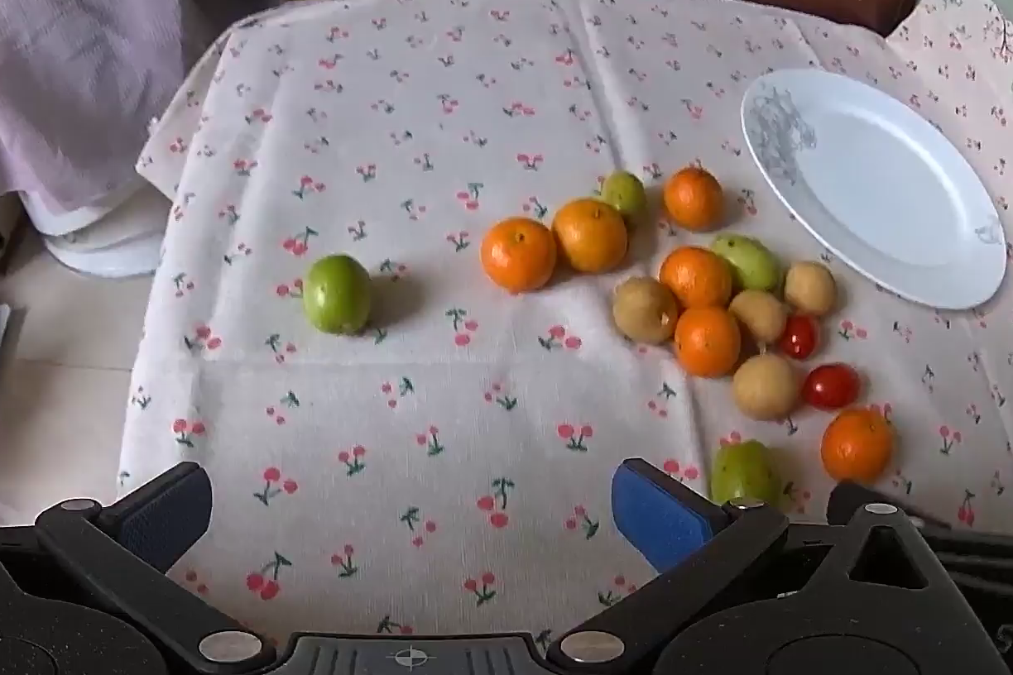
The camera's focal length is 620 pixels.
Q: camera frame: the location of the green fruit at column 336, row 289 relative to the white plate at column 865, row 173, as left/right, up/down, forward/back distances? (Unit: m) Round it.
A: Left by 0.32 m; down by 0.08 m; back by 0.06 m
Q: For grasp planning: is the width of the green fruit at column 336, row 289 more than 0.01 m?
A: Yes
